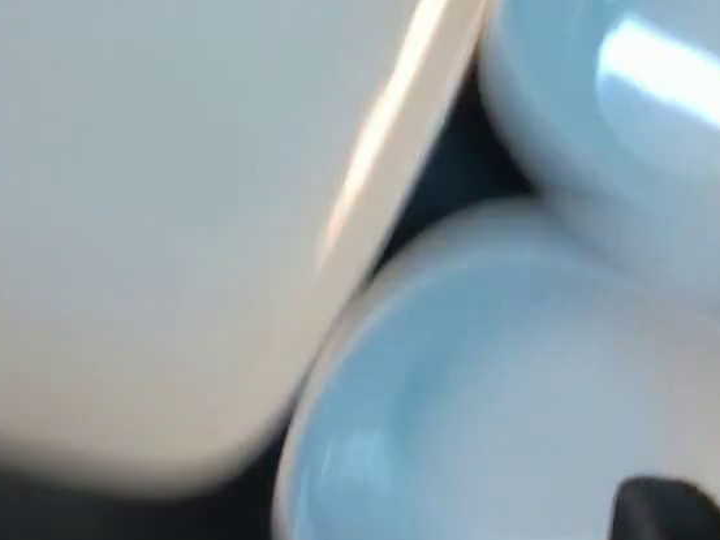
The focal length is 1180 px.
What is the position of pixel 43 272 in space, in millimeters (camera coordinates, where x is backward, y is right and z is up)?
(-295, -80, -1)

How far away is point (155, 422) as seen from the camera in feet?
0.978

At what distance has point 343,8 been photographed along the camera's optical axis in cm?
29.8

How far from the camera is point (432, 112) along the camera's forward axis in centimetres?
29.7

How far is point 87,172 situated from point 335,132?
6.4cm

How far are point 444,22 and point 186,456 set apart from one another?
12.8 cm

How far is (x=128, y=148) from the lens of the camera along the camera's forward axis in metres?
0.296

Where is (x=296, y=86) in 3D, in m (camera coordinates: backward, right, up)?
(-0.300, -0.016, 0.047)

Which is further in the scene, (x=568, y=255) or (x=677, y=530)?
(x=568, y=255)

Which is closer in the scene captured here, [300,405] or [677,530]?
[677,530]

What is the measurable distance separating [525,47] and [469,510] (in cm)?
12.2

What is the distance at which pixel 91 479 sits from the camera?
307 mm

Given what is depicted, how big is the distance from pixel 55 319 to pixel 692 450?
167 millimetres

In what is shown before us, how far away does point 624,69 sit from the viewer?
30.9cm

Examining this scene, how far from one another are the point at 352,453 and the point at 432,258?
0.182ft

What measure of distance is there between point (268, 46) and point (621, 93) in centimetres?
9.2

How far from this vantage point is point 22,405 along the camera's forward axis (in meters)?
0.293

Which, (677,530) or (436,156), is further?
(436,156)

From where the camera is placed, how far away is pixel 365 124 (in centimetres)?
29.9

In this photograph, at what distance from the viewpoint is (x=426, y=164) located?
304 mm

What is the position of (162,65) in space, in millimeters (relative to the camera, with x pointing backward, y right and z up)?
(-295, -50, 52)
